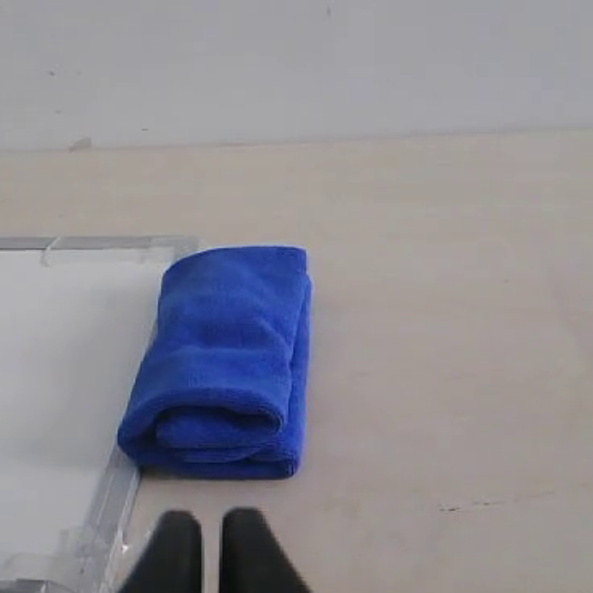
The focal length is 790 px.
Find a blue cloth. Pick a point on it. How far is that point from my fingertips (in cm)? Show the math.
Where the fingertips would meet: at (227, 578), depth: about 12.0 cm
Blue cloth: at (216, 402), depth: about 33.4 cm
Ahead = object depth - fingertip depth = 33.4 - 12.0 = 21.4 cm
Right of the fingertips: about -0.2 cm
Down from the fingertips: about -1.4 cm
Distance = sqrt(ahead^2 + right^2 + down^2) = sqrt(21.4^2 + (-0.2)^2 + (-1.4)^2) = 21.4 cm
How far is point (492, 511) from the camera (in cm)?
32.5
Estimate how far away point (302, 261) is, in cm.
44.1
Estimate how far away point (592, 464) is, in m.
0.340
